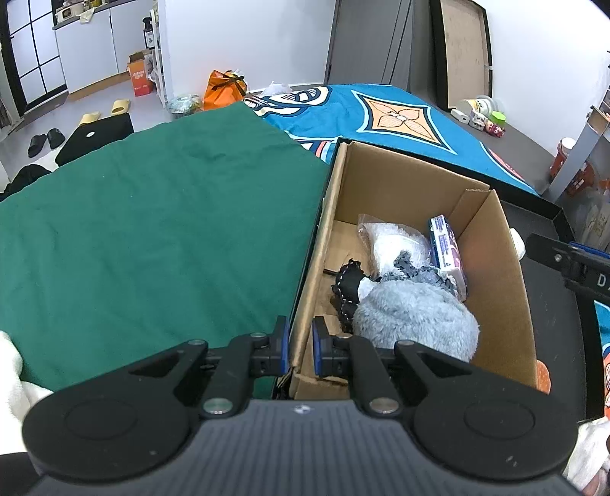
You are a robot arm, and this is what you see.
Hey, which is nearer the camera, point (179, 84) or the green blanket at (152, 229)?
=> the green blanket at (152, 229)
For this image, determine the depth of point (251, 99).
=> 470 millimeters
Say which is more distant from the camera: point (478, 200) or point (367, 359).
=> point (478, 200)
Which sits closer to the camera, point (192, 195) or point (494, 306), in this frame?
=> point (494, 306)
